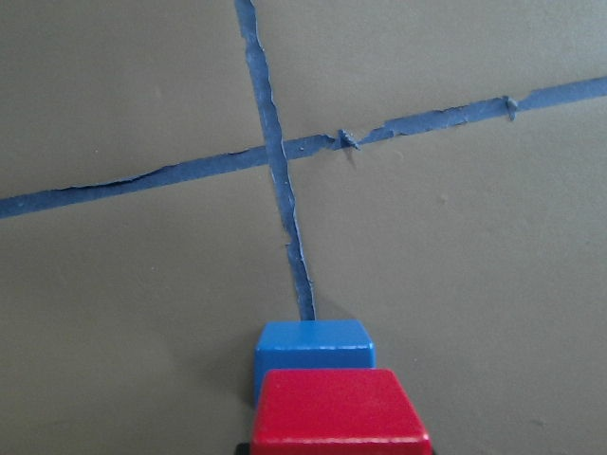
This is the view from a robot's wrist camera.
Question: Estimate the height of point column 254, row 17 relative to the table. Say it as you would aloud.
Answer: zero centimetres

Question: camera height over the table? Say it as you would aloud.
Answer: twenty-three centimetres

